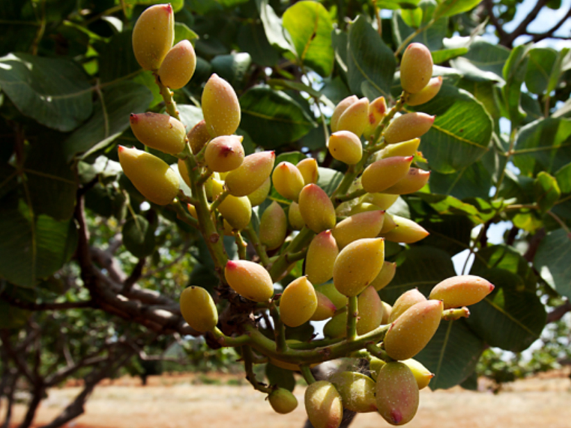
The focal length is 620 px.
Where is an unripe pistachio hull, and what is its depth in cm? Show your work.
Pixel: (396, 394)
Edges: (393, 362), (400, 425)
Span in pixels = √((400 - 393)² + (425 - 362)²) = 63 px
Actual span ≈ 2.0 cm
Distance = focal length × actual span / span in pixels = 620 × 2.0 / 63 = 19.7 cm
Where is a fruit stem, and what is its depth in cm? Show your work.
Pixel: (200, 196)
Edges: (157, 75), (226, 285)
Span in pixels = √((226 - 157)² + (285 - 75)²) = 221 px
Actual span ≈ 7.9 cm
Distance = focal length × actual span / span in pixels = 620 × 7.9 / 221 = 22.2 cm
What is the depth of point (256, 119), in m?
0.392
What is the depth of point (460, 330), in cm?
38.6
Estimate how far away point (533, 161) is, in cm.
42.4
